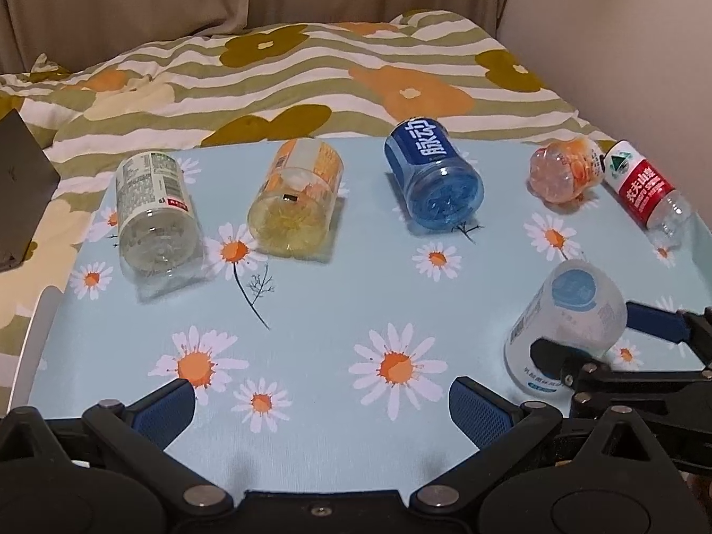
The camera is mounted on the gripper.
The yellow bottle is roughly 55 millimeters across.
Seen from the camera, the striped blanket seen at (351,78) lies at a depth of 773 millimeters.
